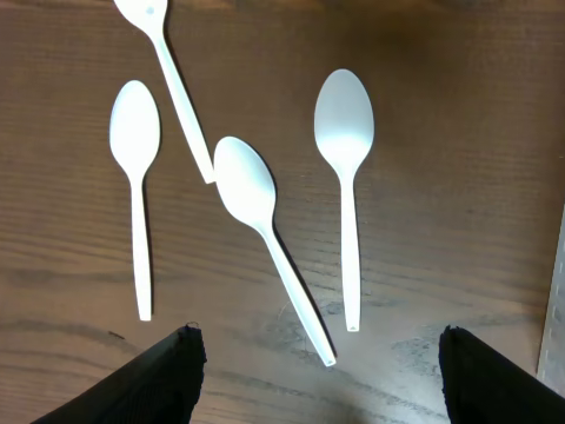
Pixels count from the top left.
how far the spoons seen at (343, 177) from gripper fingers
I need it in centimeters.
16.2 cm.
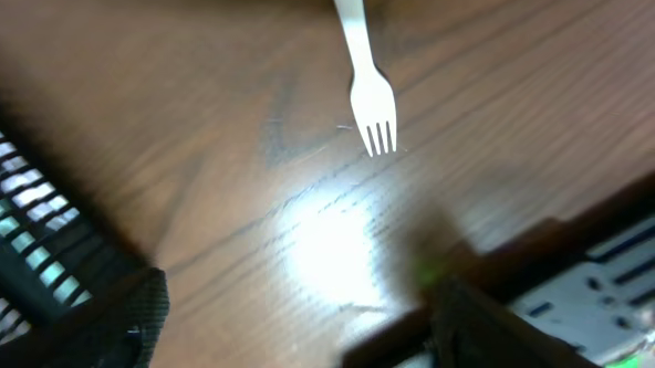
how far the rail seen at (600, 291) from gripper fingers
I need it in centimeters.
21.5 cm.
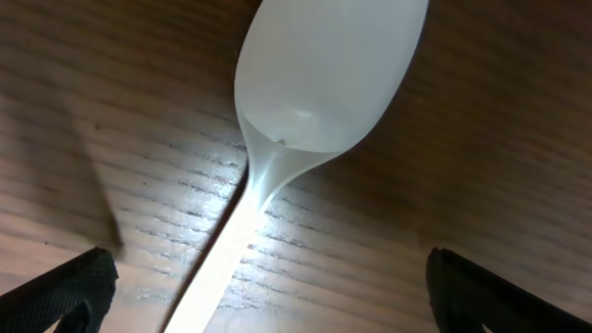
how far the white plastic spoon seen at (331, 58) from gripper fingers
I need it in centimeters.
6.0 cm.
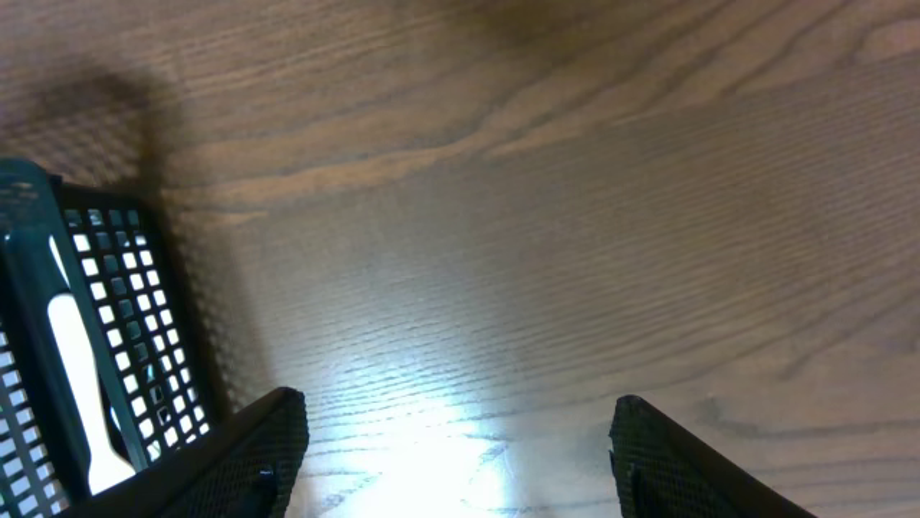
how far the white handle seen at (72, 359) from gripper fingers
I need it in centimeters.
31.5 cm.
